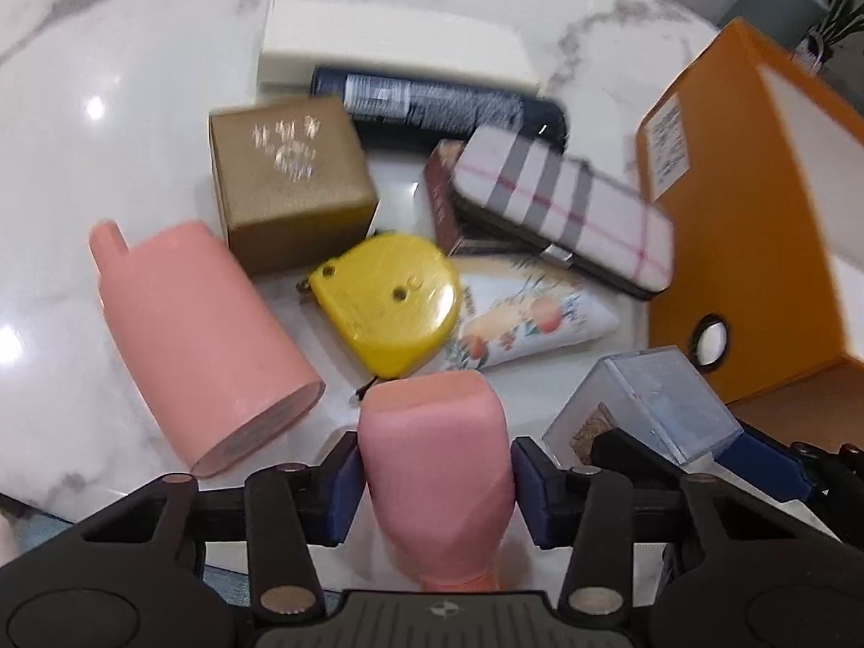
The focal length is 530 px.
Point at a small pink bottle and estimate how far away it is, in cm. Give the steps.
Position in the image: (435, 451)
Opposite edges: (369, 495), (513, 474)
Apparent size = sqrt((513 - 369)^2 + (495 - 474)^2) = 146 px
Actual size: about 3.7 cm
Distance from the camera = focal length * actual size / apparent size = 530 * 3.7 / 146 = 13.4 cm
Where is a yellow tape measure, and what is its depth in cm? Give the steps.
Position in the image: (393, 303)
Opposite edges: (356, 245), (435, 353)
Apparent size = sqrt((435 - 356)^2 + (353 - 245)^2) = 134 px
Actual size: about 5.3 cm
Distance from the camera = focal length * actual size / apparent size = 530 * 5.3 / 134 = 21.0 cm
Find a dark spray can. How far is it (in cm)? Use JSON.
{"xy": [435, 100], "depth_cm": 24.1}
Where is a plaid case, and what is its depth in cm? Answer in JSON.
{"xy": [568, 219], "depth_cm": 21.4}
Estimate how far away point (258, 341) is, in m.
0.151
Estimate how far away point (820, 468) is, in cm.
14.5
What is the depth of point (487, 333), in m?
0.218
